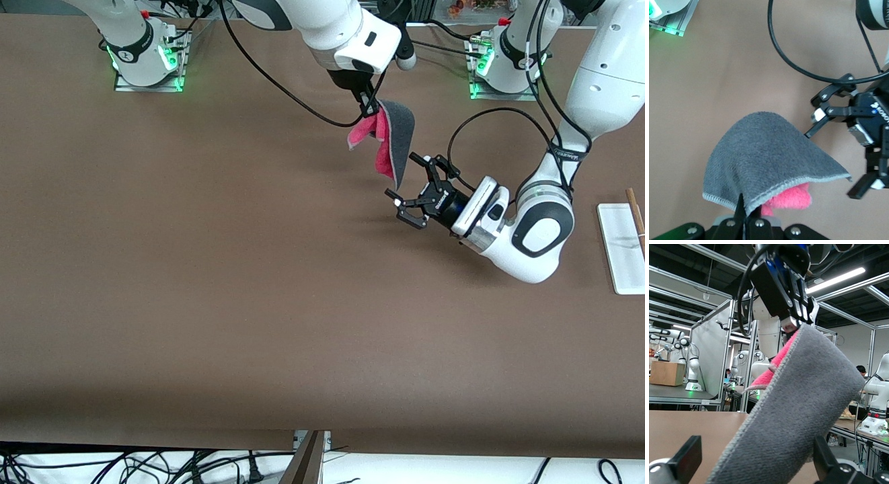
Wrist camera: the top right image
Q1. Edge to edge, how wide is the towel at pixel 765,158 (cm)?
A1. Looks like 8.9 centimetres.

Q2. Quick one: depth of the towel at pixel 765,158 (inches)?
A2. I'd estimate 6.3 inches.

